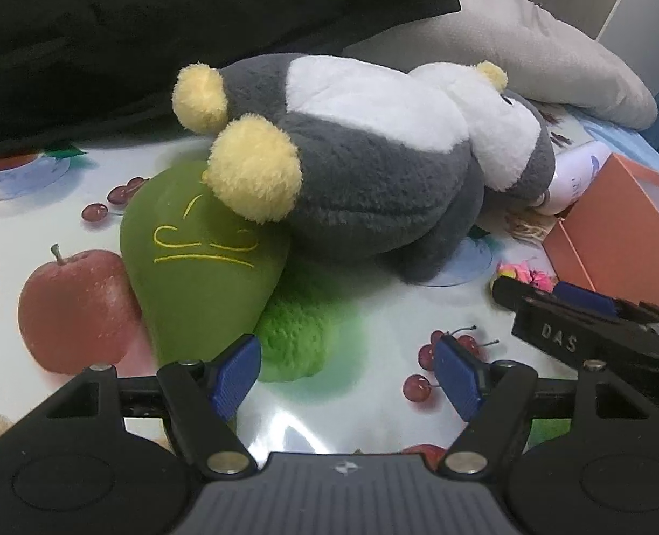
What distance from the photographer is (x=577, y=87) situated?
21.17 inches

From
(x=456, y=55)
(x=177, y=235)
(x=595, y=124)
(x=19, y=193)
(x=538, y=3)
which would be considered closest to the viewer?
(x=177, y=235)

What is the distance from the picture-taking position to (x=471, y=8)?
0.424 meters

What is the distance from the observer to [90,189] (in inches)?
9.99

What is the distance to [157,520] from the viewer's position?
4.6 cm

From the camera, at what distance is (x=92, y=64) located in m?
0.245

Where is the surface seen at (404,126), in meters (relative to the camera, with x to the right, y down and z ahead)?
(0.043, -0.081, 0.220)

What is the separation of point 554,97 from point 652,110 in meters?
0.492

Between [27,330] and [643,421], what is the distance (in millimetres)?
270

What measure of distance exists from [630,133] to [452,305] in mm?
800

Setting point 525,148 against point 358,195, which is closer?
point 358,195

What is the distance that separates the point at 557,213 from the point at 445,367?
30.8 centimetres

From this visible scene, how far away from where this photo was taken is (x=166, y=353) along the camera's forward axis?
0.173 metres

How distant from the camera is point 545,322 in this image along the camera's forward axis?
0.546 ft

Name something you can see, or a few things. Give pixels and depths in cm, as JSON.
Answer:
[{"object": "fruit-print mat", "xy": [360, 288], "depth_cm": 26.5}, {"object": "green plush paddle", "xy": [204, 261], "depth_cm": 19.1}, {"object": "white bottle", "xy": [576, 175], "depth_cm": 35.7}, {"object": "grey quilt", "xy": [538, 51], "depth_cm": 46.1}, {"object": "black jacket", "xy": [161, 8], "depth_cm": 25.0}]

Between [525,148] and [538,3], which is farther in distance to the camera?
[538,3]

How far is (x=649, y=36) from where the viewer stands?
4.127 feet

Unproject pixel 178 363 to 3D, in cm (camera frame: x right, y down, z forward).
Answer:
(-4.1, 2.6, 10.1)
